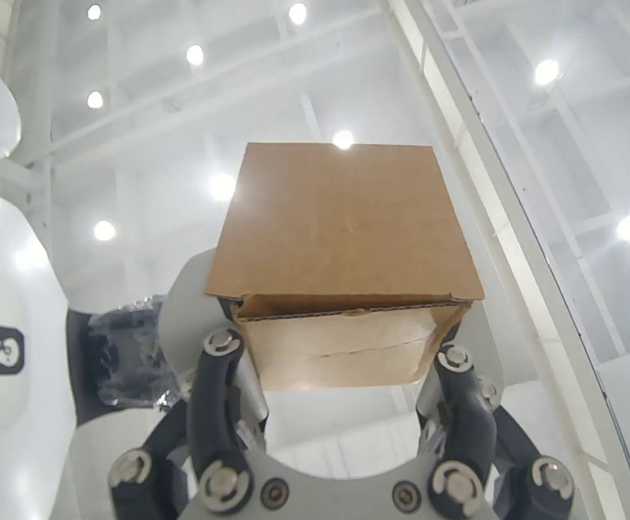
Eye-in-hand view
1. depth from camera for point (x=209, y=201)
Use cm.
Estimated at 706.5 centimeters.
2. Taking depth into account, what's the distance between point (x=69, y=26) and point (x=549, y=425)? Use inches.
547.0 inches or so.
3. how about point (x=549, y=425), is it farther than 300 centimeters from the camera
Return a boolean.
true
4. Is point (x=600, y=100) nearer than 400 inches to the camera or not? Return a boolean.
true
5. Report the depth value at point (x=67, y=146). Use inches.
About 286.0 inches from the camera.
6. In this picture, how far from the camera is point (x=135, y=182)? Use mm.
Maybe 7284 millimeters.
